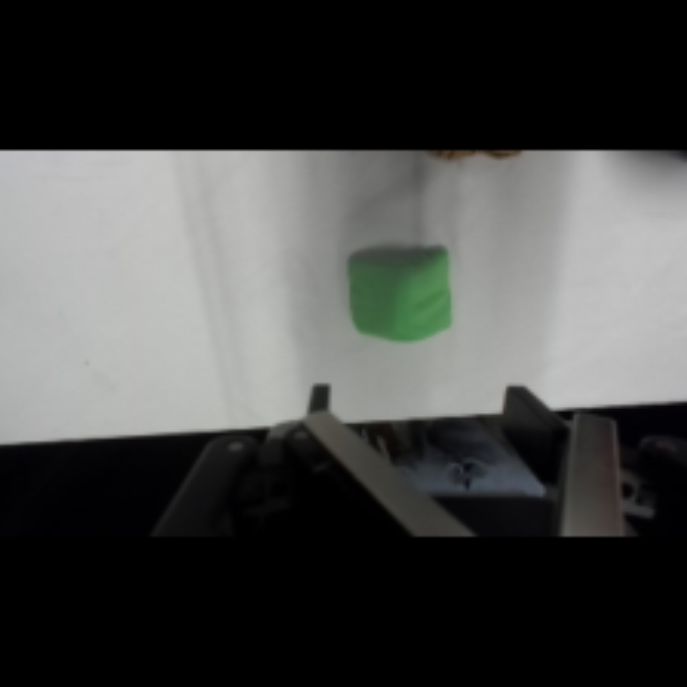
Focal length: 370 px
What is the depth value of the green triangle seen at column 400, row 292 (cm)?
33.8 cm
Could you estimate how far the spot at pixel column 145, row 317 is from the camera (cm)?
39.2 cm
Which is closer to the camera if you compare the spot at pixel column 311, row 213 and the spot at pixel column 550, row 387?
The spot at pixel column 311, row 213
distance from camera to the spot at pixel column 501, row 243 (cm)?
36.6 cm
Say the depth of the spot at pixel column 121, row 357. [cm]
40.9 cm
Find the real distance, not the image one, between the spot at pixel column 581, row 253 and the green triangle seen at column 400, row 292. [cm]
19.3 cm
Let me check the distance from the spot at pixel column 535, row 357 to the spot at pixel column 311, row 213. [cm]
28.6 cm
